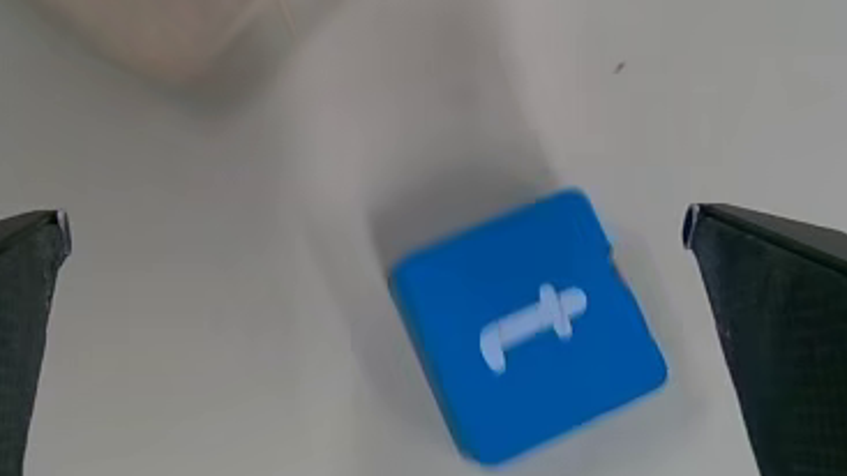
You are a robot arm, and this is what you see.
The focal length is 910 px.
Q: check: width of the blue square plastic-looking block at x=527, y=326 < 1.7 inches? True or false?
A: true
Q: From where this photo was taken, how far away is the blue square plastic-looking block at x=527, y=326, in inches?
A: 5.1
